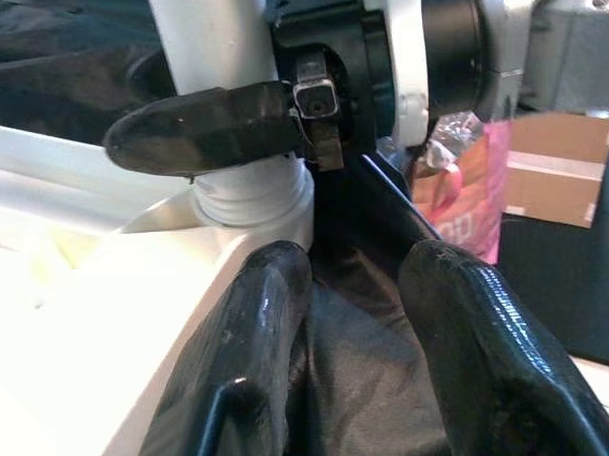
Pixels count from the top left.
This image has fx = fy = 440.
Q1. how far away is point (266, 412) from the camera in this shot
Measure in meters. Answer in JSON.
A1. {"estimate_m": 0.060}

Q2. How far would I have to move to get from point (370, 396) to point (377, 63) in a straight line in meters? Answer in JSON.
A2. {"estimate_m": 0.106}

Q3. Depth to point (377, 63), please. Measure in meters. Answer in JSON.
A3. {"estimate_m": 0.124}

Q4. Would you say point (358, 111) sits under 0.06 metres away from the camera? Answer in JSON.
A4. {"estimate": false}

Q5. How far from the camera would you say point (112, 138) is in meters? Answer in JSON.
A5. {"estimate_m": 0.128}

